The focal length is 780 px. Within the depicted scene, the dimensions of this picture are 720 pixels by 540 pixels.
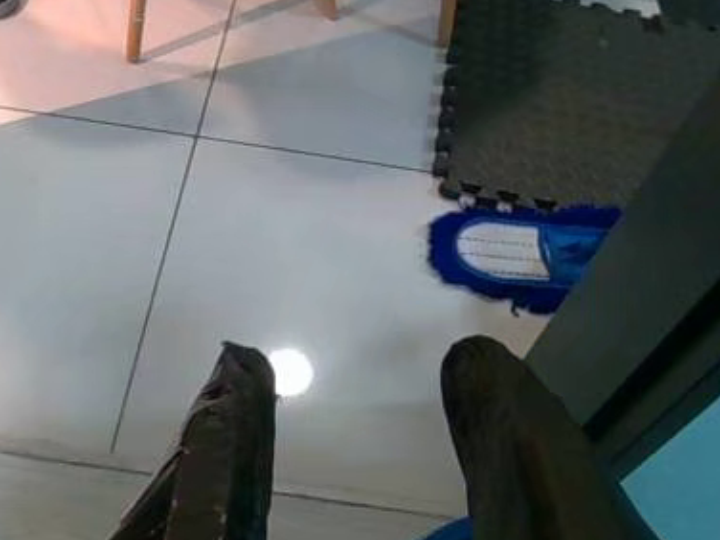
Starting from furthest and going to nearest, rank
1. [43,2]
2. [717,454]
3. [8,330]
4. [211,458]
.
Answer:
[43,2], [8,330], [717,454], [211,458]

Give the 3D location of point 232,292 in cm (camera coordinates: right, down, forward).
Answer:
(-15.8, 2.9, 97.5)

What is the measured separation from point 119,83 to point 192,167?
0.209m

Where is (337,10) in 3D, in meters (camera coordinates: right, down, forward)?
(-0.040, -0.442, 1.384)

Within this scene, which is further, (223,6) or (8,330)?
(223,6)

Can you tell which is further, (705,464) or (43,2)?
(43,2)

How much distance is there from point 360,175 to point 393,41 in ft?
1.086

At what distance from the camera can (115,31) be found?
4.126 ft

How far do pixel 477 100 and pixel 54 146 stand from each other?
25.03 inches

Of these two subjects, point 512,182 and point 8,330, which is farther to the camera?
point 512,182

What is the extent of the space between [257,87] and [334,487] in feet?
2.145

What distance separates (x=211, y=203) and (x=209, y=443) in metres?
1.008

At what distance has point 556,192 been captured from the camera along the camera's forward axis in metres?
1.161

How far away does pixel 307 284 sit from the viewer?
100.3 cm

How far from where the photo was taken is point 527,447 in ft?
0.262

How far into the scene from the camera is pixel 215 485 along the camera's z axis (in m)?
0.070

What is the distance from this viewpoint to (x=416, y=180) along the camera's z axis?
3.772ft

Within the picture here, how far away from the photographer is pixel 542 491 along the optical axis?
0.247 ft

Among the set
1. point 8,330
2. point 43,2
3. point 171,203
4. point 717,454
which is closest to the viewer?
point 717,454

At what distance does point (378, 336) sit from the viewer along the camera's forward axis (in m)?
0.971

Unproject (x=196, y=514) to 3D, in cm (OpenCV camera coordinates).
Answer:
(-1.4, 2.1, 6.6)

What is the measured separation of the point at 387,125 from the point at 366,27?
0.804ft

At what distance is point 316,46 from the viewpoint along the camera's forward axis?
4.304 ft
